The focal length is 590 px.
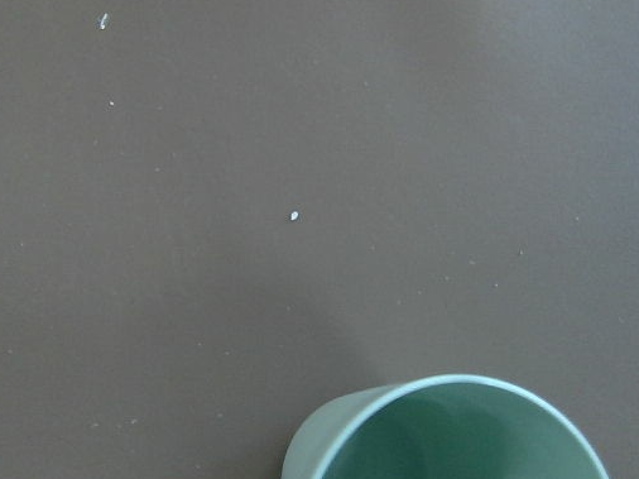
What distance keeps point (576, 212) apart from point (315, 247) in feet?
0.342

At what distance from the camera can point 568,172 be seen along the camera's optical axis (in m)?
0.237

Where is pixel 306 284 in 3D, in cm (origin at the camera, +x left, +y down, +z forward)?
(0.5, 1.7, 22.2)

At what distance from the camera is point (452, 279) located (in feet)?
0.741

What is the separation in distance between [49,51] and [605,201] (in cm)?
23.1

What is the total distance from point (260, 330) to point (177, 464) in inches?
2.17

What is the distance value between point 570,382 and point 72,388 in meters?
0.183

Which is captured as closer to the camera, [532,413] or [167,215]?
[532,413]

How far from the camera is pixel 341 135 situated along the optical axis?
235 millimetres

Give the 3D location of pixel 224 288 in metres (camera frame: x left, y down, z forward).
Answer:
(0.036, 0.019, 0.220)

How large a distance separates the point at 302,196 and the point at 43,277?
0.102 m

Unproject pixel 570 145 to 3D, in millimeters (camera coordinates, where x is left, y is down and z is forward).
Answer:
(-101, -38, 240)

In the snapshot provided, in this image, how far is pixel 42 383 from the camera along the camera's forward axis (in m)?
0.210

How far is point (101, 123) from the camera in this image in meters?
0.231

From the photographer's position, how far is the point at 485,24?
249 millimetres

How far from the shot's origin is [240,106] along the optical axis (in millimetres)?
235

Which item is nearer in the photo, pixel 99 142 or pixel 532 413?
pixel 532 413

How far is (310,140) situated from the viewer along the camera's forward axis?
0.234 m

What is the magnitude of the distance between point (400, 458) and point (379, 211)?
91 mm

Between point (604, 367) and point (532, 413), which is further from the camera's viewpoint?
point (604, 367)

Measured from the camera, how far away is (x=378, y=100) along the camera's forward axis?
23.9 cm
